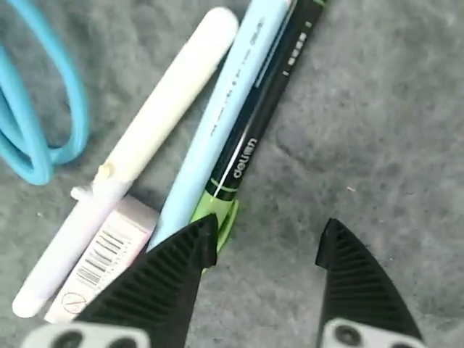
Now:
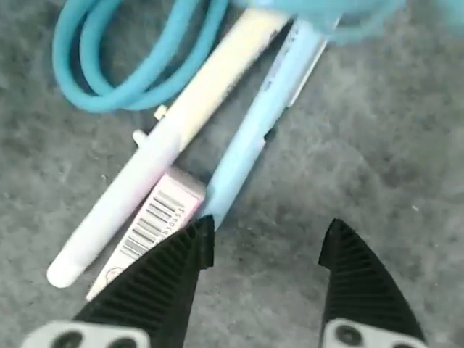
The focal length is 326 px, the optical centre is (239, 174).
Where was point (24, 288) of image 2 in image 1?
[4, 324]
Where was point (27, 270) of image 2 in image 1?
[1, 308]
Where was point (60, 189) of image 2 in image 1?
[6, 232]
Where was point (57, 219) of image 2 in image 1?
[12, 259]
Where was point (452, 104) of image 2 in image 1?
[363, 79]
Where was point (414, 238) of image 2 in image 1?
[358, 220]
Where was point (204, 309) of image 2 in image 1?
hidden
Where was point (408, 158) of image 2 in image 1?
[331, 142]
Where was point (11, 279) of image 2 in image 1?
out of view
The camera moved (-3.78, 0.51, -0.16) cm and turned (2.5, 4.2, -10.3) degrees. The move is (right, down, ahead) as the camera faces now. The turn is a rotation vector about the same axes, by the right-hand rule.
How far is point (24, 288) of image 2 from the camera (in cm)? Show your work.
Match in image 1: (4, 324)
Lens distortion: small
Without the rotation = (4, 324) rotated by (-2.5, -4.2, 10.3) degrees = (-66, 301)
Parallax in x = -66 − 24 = -90 px
Pixels from centre = -66 − 239 = -305 px
Depth = (focal length × move right − pixels from centre × move ahead) ÷ parallax = (326 × (-3.78) − (-305) × (-0.16)) ÷ (-90) = (-1232.28 − 48.8) ÷ (-90) = -1281.08 ÷ (-90) = 14.2 cm
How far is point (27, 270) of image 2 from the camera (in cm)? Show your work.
Match in image 1: (1, 308)
Lens distortion: small
Without the rotation = (1, 308) rotated by (-2.5, -4.2, 10.3) degrees = (-66, 283)
Parallax in x = -66 − 27 = -93 px
Pixels from centre = -66 − 239 = -305 px
Depth = (focal length × move right − pixels from centre × move ahead) ÷ parallax = (326 × (-3.78) − (-305) × (-0.16)) ÷ (-93) = (-1232.28 − 48.8) ÷ (-93) = -1281.08 ÷ (-93) = 13.8 cm
